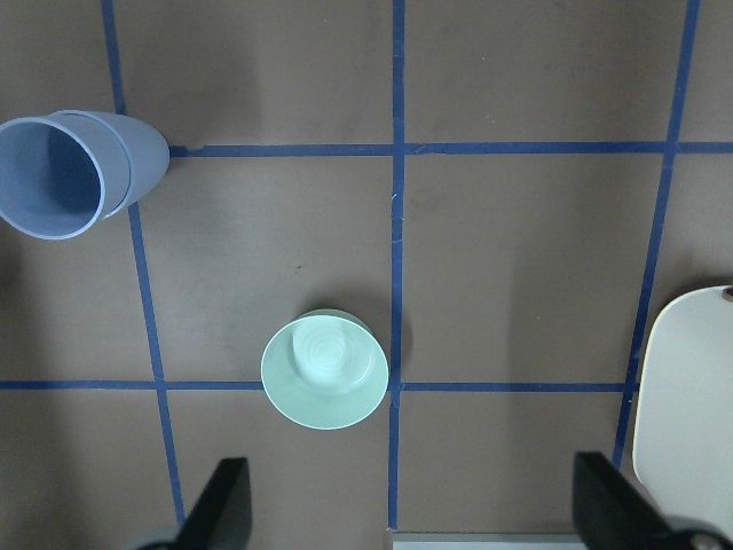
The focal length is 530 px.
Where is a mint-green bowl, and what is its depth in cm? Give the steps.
Pixel: (324, 361)
Edge pixels: (292, 322), (356, 421)
Span in the image = √((356 - 292)² + (421 - 322)²) = 118 px
Physical span ≈ 11.3 cm
Depth = focal length × physical span / span in the image = 530 × 11.3 / 118 = 50.8 cm
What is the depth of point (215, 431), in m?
0.57
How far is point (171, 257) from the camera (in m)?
0.51
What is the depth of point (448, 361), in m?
0.53
